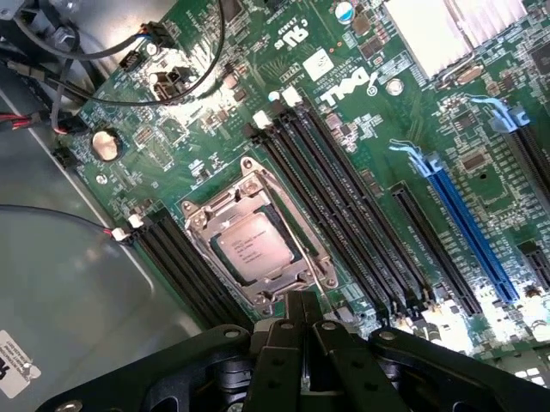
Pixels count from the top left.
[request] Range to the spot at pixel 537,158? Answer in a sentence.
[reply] The spot at pixel 537,158 is at a depth of 6.3 in.
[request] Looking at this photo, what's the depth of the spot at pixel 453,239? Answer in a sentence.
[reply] The spot at pixel 453,239 lies at roughly 7.7 in from the camera.
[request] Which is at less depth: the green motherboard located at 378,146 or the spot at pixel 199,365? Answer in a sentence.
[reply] Checking the green motherboard located at 378,146 against the spot at pixel 199,365, the one with less depth is the spot at pixel 199,365.
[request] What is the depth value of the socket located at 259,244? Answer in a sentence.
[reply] The range from the camera to the socket located at 259,244 is 8.7 in.
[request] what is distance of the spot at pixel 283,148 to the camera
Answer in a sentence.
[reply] The picture puts the spot at pixel 283,148 at a depth of 7.9 in.
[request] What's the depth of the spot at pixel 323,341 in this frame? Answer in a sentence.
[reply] The z-distance from the camera to the spot at pixel 323,341 is 3.9 in.
